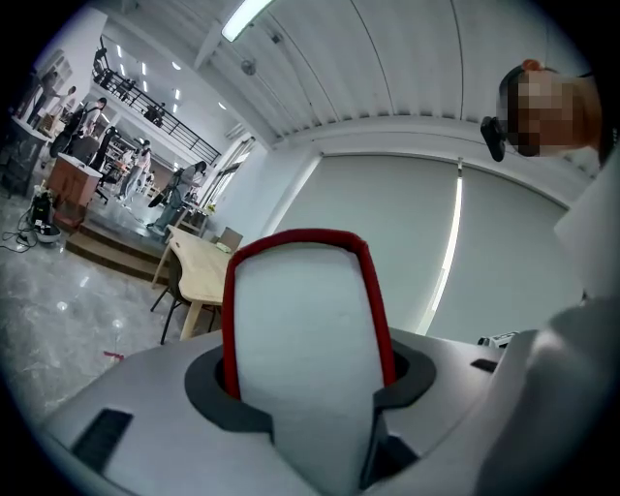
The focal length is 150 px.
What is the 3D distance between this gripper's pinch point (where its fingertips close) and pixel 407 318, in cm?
113.4

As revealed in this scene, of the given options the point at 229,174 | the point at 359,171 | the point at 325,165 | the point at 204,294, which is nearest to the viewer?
the point at 204,294

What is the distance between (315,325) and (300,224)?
1664 mm

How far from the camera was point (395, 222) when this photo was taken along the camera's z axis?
1163 mm

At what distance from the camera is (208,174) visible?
185.89 inches

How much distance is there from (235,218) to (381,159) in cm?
223.2

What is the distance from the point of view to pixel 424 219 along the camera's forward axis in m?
1.040

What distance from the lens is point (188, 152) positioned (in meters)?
4.116

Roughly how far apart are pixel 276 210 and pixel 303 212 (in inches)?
13.69

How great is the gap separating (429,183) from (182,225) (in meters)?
3.389

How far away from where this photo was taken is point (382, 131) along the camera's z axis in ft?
4.237

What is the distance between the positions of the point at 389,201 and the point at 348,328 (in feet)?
4.833

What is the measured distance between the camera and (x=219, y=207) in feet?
9.114

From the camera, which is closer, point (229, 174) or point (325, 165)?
point (325, 165)

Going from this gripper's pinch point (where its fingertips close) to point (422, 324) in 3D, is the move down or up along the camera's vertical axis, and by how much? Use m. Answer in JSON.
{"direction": "down", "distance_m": 0.476}

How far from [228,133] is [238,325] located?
25.333 feet

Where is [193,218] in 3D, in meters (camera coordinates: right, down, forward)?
(-2.120, -0.556, 2.169)

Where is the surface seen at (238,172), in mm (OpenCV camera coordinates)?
(-1718, -1805, 3004)

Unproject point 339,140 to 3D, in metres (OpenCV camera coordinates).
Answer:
(0.369, -1.452, 1.673)

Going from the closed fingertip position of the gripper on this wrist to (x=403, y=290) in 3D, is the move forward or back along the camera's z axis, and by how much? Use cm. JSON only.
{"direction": "forward", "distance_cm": 86.4}

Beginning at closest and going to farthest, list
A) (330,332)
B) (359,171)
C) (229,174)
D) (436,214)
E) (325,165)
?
(330,332) → (436,214) → (359,171) → (325,165) → (229,174)

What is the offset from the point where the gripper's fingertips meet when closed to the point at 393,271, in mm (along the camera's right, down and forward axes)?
(632, 121, 940)

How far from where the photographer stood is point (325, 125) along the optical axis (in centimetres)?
175.0

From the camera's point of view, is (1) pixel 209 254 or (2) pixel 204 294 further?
(1) pixel 209 254

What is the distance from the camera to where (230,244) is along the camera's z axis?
1.972 meters

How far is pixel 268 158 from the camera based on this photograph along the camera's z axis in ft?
7.982

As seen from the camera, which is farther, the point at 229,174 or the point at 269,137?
the point at 229,174
